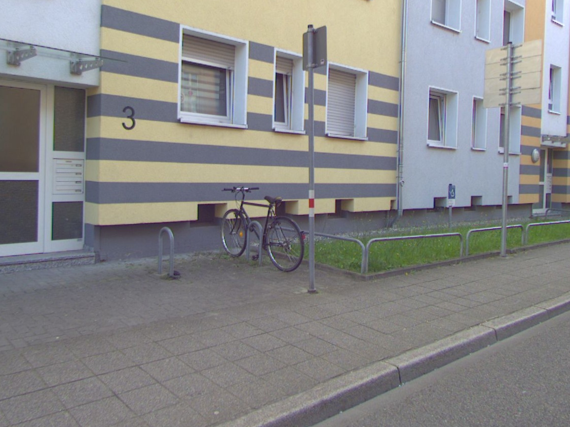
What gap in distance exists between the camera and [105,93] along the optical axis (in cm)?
631

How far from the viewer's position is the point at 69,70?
6030 mm

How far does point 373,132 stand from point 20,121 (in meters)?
6.61

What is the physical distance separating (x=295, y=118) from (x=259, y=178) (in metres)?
1.47

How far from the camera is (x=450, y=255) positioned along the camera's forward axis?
26.4ft

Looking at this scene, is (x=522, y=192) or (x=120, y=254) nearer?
(x=120, y=254)

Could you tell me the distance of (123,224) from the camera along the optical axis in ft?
22.4

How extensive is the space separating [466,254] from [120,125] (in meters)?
5.58

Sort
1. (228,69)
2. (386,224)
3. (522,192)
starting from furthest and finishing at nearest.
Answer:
(522,192), (386,224), (228,69)

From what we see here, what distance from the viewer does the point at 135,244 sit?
6992 mm

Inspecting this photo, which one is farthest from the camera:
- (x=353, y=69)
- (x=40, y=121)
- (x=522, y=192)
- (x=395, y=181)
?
(x=522, y=192)

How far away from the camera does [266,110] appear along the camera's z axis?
8.30m

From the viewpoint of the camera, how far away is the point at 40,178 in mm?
6204

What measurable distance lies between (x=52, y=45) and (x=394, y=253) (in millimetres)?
5394

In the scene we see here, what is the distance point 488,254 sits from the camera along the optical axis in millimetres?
8561

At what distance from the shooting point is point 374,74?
33.7 feet

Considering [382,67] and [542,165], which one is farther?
[542,165]

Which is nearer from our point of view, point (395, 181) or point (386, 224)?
point (386, 224)

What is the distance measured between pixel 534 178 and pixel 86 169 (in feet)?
43.6

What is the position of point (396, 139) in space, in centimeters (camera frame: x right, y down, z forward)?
(240, -155, 1090)

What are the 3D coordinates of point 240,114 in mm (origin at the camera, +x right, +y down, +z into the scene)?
(-728, -1566, 8085)

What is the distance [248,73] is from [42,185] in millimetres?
3510

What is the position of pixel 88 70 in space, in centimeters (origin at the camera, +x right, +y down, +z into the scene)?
(-251, -176, 620)
